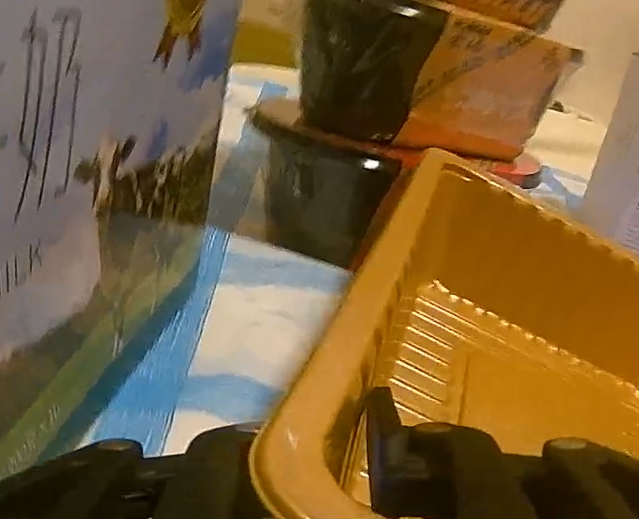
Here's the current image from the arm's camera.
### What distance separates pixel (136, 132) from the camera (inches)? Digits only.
7.8

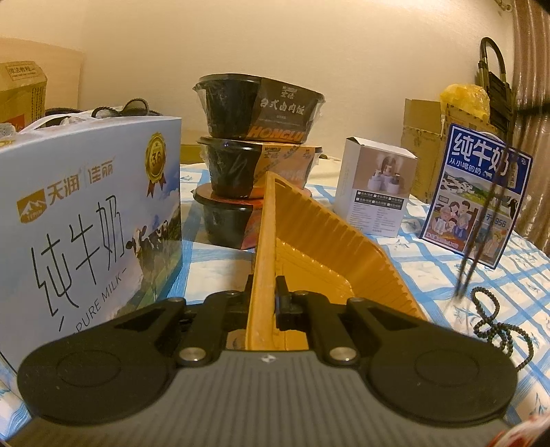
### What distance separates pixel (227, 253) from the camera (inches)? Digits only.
15.0

